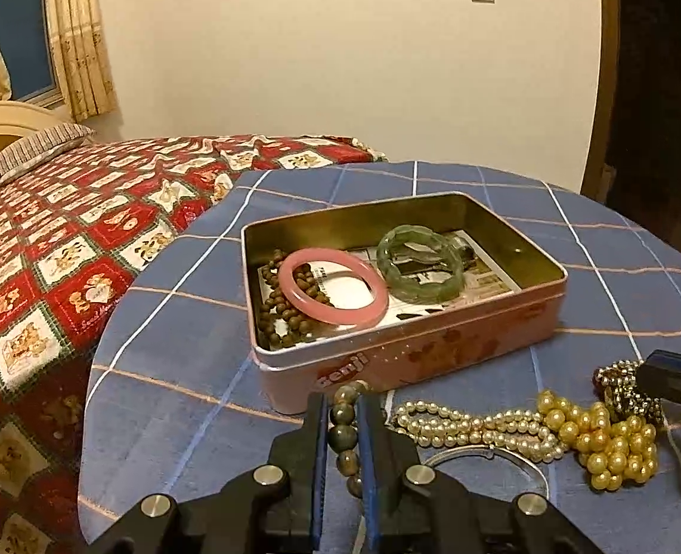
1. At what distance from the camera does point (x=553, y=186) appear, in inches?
about 17.4in
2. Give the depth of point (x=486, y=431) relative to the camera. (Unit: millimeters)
about 168mm
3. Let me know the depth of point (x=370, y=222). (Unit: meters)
about 0.320m
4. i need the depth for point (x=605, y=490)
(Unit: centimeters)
about 12.8cm
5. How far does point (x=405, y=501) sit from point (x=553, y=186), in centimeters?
about 50.2cm
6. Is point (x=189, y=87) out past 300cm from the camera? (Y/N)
N
